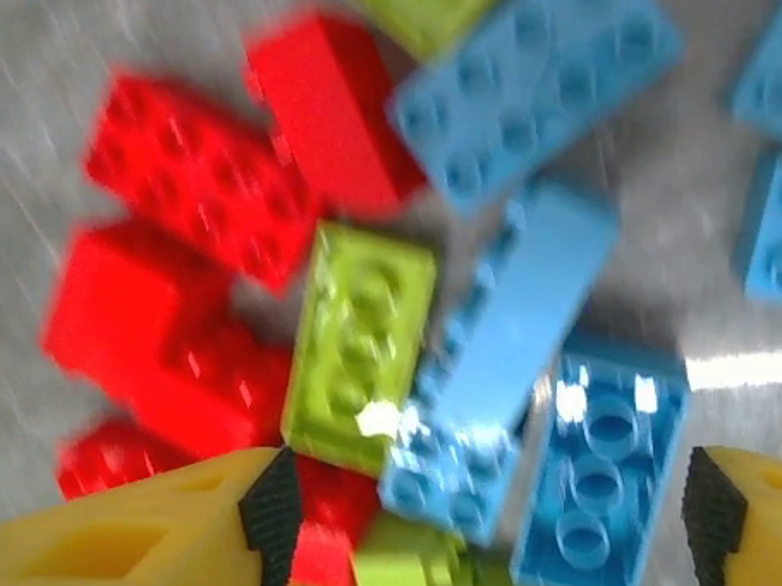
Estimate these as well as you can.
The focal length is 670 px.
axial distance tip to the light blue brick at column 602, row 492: 5.2 cm
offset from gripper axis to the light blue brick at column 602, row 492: 2.8 cm right, 6.0 cm down
